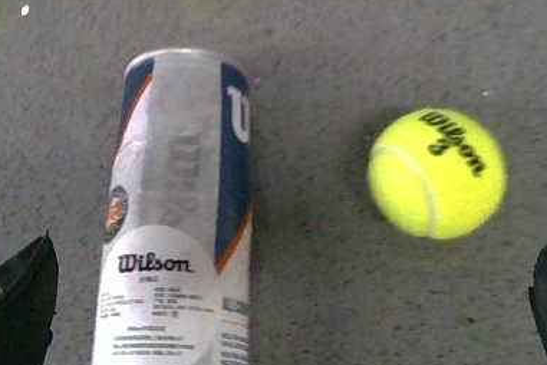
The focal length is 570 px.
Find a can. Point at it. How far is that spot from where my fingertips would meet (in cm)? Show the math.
Where the fingertips would meet: pixel (282, 257), depth ~ 10.0 cm
Can: pixel (173, 253), depth ~ 26.0 cm
Forward = object depth - fingertip depth = 26.0 - 10.0 = 16.0 cm
Right of the fingertips ~ -3.7 cm
Down from the fingertips ~ 3.4 cm
Distance = sqrt(forward**2 + right**2 + down**2) = sqrt(16.0**2 + (-3.7)**2 + 3.4**2) = 16.8 cm
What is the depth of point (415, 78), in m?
0.369
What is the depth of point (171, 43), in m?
0.425
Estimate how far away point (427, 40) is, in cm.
38.2
